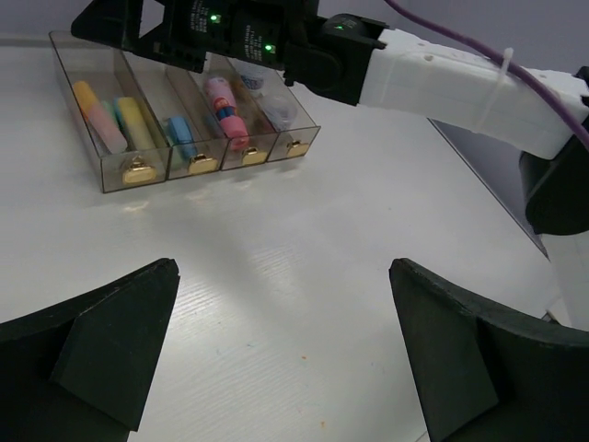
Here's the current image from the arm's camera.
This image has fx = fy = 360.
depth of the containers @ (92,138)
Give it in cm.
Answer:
~42.8 cm
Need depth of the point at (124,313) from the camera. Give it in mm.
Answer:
~105 mm
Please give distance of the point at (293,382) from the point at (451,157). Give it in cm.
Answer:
~61.6 cm
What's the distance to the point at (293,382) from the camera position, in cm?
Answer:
~39.1 cm
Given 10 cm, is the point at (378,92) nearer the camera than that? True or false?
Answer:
false
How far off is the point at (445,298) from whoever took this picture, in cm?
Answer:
~9.8 cm
